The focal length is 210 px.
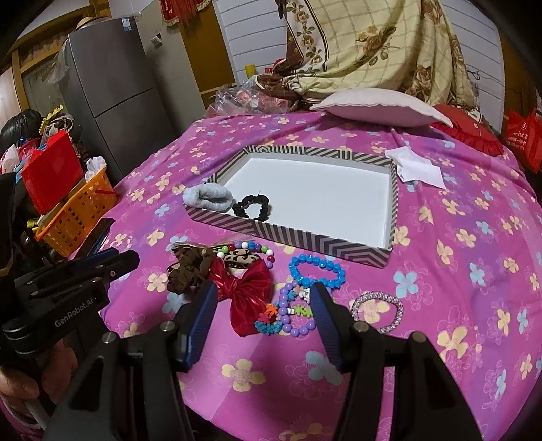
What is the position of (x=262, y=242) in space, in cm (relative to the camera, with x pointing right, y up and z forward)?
(0.1, -1.4, 29.7)

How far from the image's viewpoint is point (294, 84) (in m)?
0.803

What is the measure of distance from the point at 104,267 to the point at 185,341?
0.110 m

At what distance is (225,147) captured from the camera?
0.598 meters

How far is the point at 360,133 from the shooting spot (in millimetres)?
504

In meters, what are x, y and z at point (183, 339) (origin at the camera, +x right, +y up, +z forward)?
(-0.031, -0.042, 0.070)

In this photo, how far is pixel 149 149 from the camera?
1236 millimetres

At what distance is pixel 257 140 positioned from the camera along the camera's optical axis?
52.5 centimetres

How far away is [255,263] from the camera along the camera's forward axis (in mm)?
237

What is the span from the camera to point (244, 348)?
0.197 m

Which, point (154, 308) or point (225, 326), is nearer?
point (225, 326)

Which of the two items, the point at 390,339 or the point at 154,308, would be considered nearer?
the point at 390,339

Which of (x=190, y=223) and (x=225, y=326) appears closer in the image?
(x=225, y=326)

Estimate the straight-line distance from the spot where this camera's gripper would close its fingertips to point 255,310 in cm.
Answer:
9.0

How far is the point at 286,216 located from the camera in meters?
0.320

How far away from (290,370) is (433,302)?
18.1cm

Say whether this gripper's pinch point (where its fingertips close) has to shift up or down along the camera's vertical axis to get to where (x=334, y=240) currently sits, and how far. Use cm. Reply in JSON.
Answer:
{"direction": "up", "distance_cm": 2.7}

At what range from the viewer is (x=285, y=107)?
82.8 cm

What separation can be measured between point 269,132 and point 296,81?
453mm

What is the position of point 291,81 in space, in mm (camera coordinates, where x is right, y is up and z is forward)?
(146, 722, 798)

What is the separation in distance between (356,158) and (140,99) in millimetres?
1428

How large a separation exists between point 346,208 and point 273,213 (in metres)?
0.118

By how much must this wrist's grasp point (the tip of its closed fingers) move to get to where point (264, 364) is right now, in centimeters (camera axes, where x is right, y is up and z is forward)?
(0.2, -9.8, 5.2)

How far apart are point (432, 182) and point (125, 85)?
1.603 metres

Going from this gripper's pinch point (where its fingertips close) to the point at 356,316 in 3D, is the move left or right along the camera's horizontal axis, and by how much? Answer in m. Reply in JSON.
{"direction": "right", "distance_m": 0.099}

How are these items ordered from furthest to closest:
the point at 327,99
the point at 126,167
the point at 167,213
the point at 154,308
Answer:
the point at 126,167, the point at 327,99, the point at 167,213, the point at 154,308

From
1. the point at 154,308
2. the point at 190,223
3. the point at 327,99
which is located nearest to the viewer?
the point at 154,308
